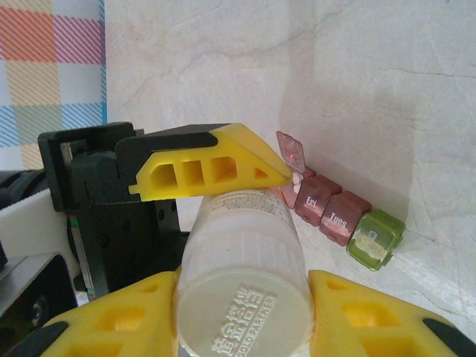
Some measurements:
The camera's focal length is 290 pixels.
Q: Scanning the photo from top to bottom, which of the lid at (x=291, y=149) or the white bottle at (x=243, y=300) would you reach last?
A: the white bottle
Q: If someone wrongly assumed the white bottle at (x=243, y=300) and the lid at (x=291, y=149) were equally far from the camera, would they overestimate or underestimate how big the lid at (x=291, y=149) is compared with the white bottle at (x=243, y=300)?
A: underestimate
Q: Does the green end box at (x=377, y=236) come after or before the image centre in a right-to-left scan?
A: before
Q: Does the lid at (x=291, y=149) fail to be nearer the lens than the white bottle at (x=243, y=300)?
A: yes
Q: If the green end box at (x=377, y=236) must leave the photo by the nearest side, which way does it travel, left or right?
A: right
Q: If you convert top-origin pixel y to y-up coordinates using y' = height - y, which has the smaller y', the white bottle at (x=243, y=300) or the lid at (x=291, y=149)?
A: the white bottle
